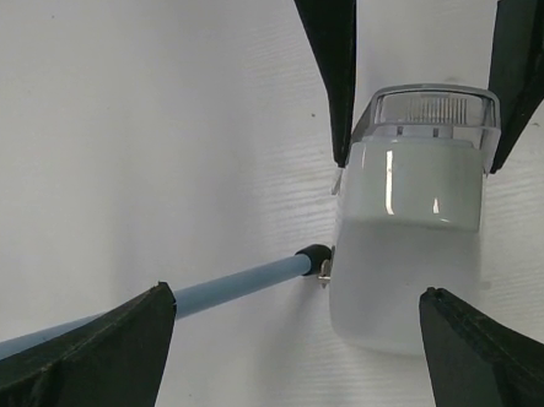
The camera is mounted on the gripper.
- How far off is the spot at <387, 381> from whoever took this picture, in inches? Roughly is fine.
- about 12 inches
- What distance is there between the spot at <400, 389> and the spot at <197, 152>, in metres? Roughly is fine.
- about 0.23 metres
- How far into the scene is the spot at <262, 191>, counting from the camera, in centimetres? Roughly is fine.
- about 36 centimetres
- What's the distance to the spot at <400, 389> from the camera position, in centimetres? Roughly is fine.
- about 30 centimetres
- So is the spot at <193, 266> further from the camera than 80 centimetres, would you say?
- no
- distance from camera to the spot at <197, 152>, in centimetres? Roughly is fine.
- about 38 centimetres
